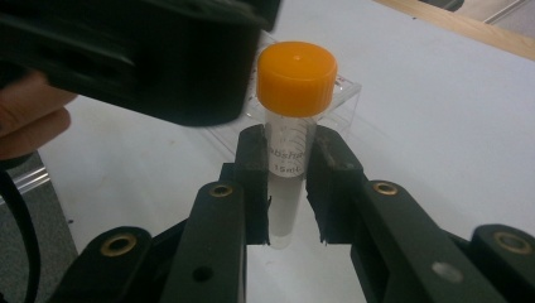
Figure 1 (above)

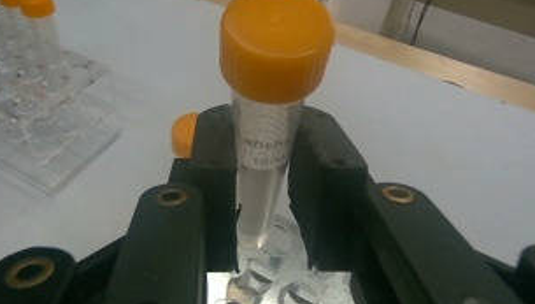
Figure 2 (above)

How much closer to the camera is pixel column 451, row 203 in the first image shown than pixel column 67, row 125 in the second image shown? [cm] 6.5
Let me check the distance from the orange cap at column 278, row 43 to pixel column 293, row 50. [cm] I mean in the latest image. 0.3
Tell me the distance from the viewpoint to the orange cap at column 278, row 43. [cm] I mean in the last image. 6.3
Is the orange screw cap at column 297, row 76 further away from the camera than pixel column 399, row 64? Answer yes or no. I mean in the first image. No.
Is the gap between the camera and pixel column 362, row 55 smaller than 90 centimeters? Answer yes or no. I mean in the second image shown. Yes.
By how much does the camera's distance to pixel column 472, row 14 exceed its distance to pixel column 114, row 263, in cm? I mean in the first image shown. 176.4
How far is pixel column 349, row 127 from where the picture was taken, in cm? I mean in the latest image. 37.5
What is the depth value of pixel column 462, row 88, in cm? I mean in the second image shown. 45.2
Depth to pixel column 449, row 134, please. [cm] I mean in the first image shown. 26.2
